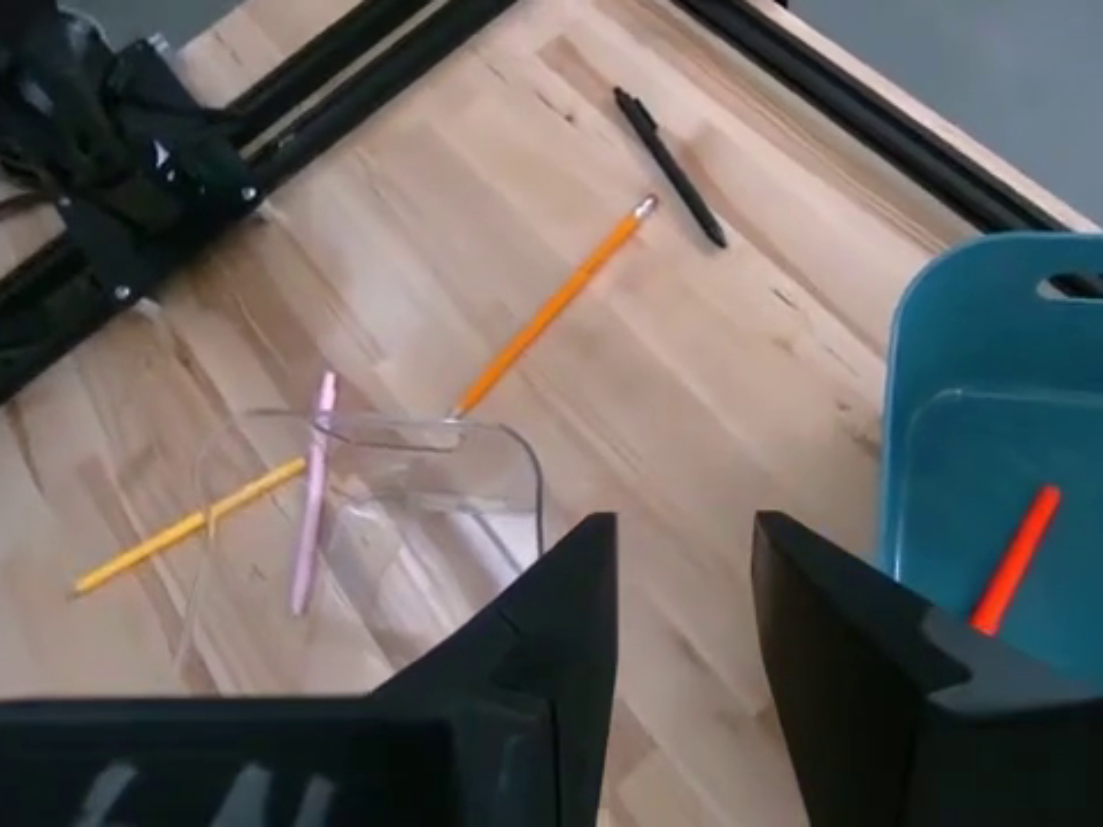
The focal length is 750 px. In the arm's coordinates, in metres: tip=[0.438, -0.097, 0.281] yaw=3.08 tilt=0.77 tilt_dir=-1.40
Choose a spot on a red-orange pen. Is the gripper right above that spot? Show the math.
Red-orange pen: at (1016, 559)
Going straight down, the gripper lands at: (771, 666)
Gap right in the image ~ 0.123 m
Gap up in the image ~ 0.049 m
Image right, in the arm's axes = (cos(yaw), sin(yaw)) = (cos(3.08), sin(3.08)) = (-0.998, 0.062)
Image up, in the arm's axes = (-sin(yaw), cos(yaw)) = (-0.062, -0.998)
Move = gap right * image right + gap up * image up = 0.123 * (-0.998, 0.062) + 0.049 * (-0.062, -0.998) = (-0.126, -0.041) m
Goal = tip + move = (0.438, -0.097) + (-0.126, -0.041) = (0.312, -0.138) m
Distance to move = sqrt((-0.126)**2 + (-0.041)**2) = 0.133 m
Lined up (within 0.02 m)? 0.133 >= 0.02, so no
